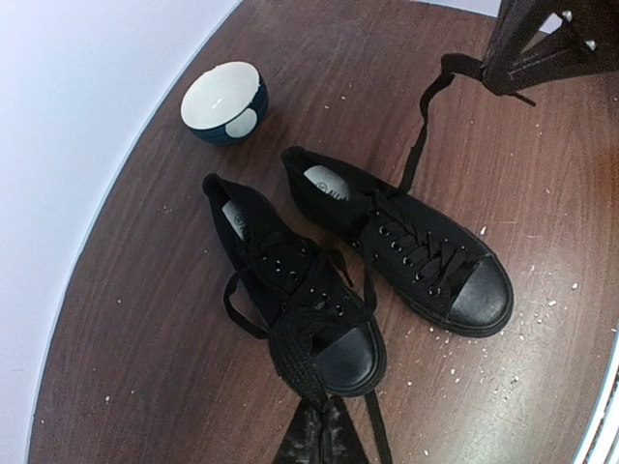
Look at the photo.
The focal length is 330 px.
Can you measure the surface at 191,196 to the surface at 369,352? (in inches) A rough figure will do. Number only.

12

distance camera the surface at 233,258
(in inches) A rough figure will do. Number only.

12

The surface at 567,257 vs the surface at 475,157, which is nearer the lens?

surface at 567,257

Depth reading at the surface at 438,340? (in inches) A rough figure will do. Number only.

11

If you stretched a string from the surface at 438,340 straight to the surface at 233,258, how long would it be? (in inches) A rough figure will do. Number only.

8

Which of these two is further from the camera: the surface at 191,196, the surface at 577,391?

surface at 191,196

Straight-line distance, the surface at 567,257 to the surface at 475,157? (in inches) A rough figure will do. Number only.

6

